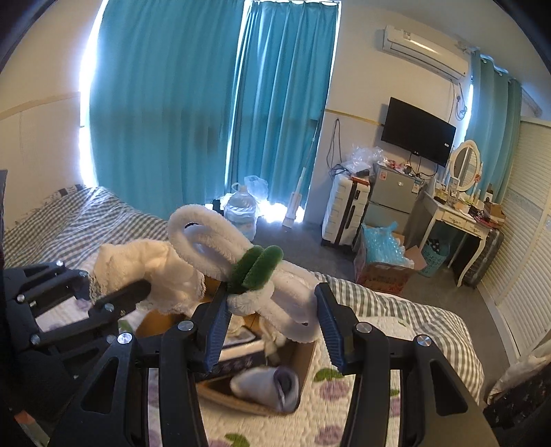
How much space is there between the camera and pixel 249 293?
100 mm

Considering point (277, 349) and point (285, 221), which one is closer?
point (277, 349)

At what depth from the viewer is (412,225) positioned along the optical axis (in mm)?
1695

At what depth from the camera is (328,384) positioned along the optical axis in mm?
279

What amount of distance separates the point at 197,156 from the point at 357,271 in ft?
5.29

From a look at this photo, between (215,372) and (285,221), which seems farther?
(285,221)

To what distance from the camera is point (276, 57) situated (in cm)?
158.1

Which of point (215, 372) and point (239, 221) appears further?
point (239, 221)

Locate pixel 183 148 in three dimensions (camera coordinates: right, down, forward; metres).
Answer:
(-0.706, -0.645, 1.449)

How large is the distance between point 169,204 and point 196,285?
61.93 inches

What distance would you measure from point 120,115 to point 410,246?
245.8cm

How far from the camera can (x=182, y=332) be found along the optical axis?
0.07 metres

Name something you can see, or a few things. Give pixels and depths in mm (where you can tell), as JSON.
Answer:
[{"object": "water jug", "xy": [240, 209]}, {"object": "small fridge", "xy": [393, 199], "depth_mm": 1510}, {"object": "cloth", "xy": [151, 264], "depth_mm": 137}, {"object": "white suitcase", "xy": [348, 206], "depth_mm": 1613}, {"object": "dressing table", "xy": [458, 213]}, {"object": "box", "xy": [303, 358], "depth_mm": 261}]

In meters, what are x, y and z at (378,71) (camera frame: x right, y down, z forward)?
(0.937, -1.452, 1.340)

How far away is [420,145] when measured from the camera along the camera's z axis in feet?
4.85

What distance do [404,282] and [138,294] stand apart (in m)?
1.65

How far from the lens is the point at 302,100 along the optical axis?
1.76m

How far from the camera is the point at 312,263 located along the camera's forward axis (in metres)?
1.68
